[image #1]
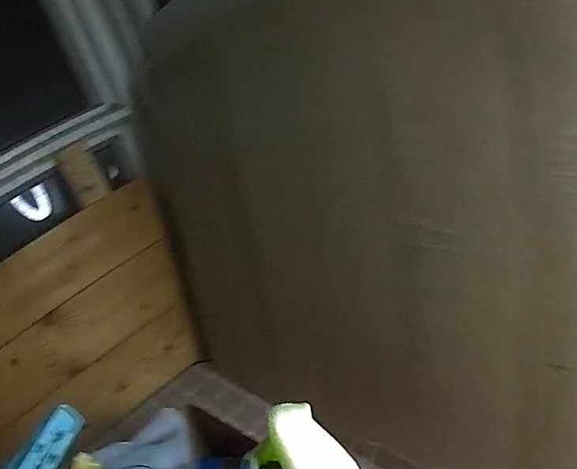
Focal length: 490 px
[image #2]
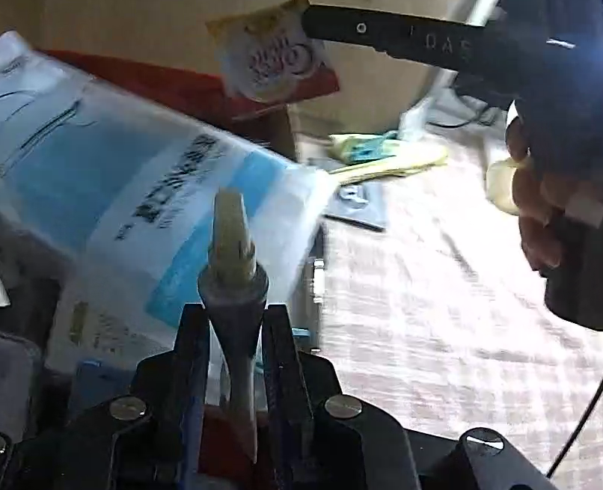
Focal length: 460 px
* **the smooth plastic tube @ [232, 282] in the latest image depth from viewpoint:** 112 mm
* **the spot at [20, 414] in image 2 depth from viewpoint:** 150 mm
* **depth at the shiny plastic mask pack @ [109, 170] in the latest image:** 202 mm
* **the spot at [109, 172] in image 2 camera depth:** 201 mm
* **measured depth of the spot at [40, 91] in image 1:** 615 mm
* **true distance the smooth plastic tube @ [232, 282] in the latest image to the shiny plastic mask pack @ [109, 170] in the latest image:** 125 mm
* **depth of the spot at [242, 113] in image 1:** 420 mm
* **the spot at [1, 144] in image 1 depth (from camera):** 584 mm
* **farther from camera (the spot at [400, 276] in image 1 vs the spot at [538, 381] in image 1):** The spot at [400, 276] in image 1
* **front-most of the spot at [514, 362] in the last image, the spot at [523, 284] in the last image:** The spot at [514, 362] in the last image
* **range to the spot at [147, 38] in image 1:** 533 mm
